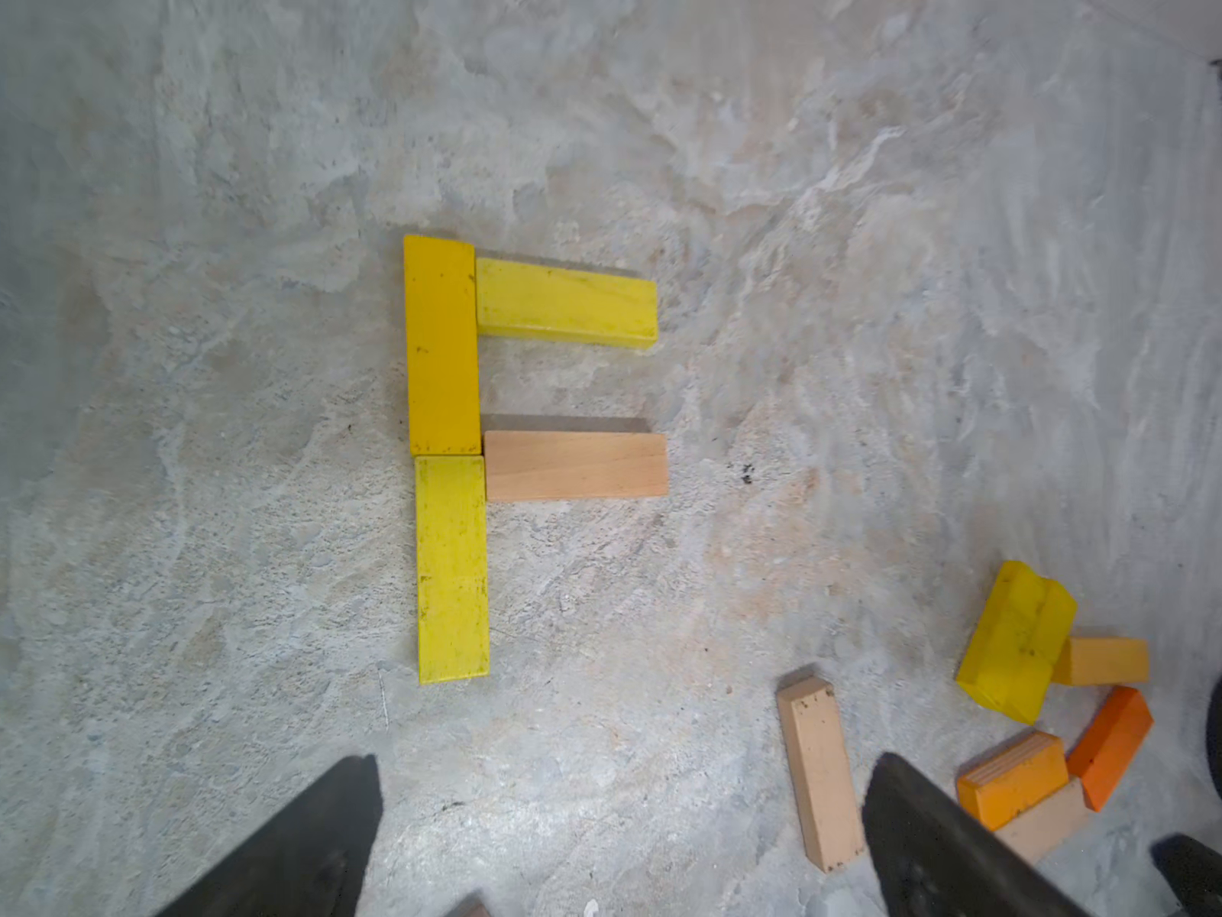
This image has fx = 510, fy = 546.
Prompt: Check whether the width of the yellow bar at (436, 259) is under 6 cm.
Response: Yes

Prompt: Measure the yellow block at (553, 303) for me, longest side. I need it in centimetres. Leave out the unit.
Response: 8.6

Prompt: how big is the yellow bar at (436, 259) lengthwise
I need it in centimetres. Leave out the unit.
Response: 8.8

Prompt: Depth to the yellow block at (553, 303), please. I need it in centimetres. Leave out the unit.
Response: 23.9

